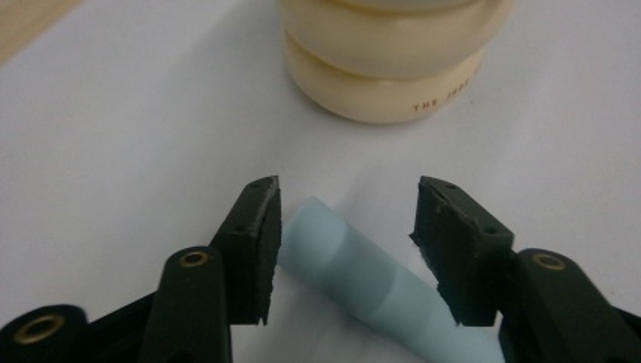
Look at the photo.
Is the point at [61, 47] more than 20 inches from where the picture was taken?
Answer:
No.
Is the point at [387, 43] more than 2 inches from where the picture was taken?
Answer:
Yes.
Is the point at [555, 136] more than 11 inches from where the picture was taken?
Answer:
No.
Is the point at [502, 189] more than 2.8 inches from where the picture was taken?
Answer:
Yes.
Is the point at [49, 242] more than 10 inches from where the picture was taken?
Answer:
No.
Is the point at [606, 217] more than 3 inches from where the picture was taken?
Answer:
Yes.
